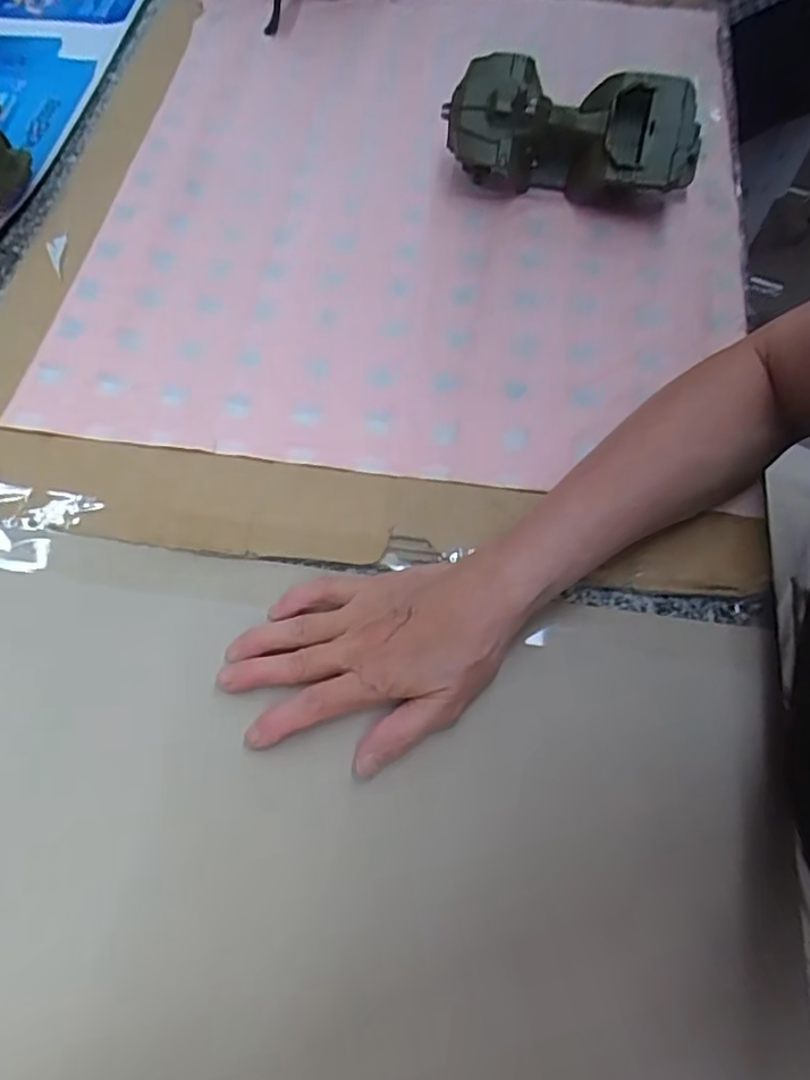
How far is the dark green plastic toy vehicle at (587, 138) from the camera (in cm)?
52.6
